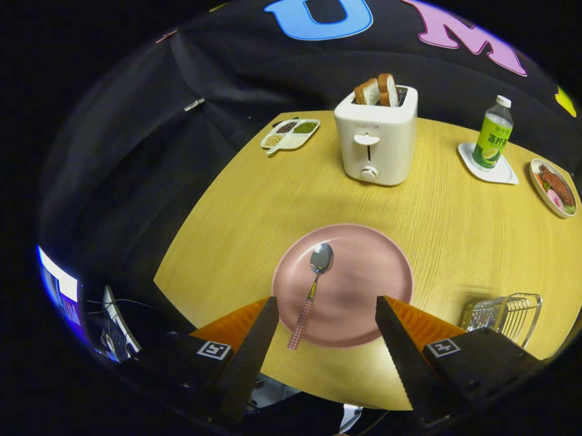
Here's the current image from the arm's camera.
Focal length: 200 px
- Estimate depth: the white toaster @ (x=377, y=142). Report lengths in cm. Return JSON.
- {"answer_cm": 25.4}
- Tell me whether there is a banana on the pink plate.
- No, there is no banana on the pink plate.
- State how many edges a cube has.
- twelve
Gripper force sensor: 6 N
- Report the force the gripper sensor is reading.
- The gripper force sensor reads 6 N.
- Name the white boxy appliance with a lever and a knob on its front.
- a toaster
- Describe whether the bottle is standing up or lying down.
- standing upright
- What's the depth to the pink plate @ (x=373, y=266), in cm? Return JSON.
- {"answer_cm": 25.9}
